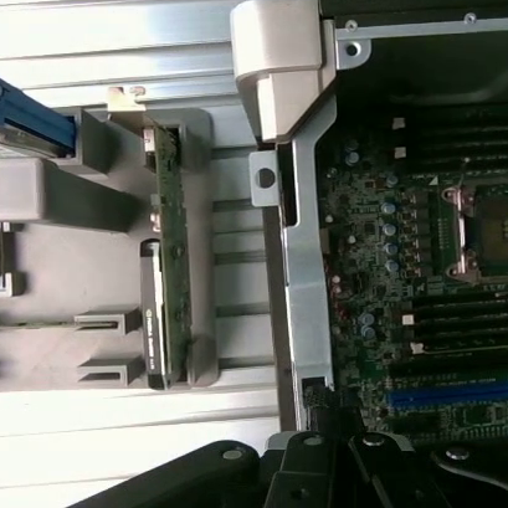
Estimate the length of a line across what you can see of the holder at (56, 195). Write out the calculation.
Actual span ≈ 2.7 cm
Edge pixels: (61, 225), (65, 172)
Span in the image = √((65 − 61)² + (225 − 172)²) = 53 px
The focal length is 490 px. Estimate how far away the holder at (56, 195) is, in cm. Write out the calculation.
Depth = focal length × actual span / span in the image = 490 × 2.7 / 53 = 25.0 cm
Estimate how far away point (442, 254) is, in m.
0.35
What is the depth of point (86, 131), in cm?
32.9
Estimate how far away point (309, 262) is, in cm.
21.0
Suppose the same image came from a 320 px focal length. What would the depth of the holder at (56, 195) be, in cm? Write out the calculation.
Depth = focal length × actual span / span in the image = 320 × 2.7 / 53 = 16.3 cm
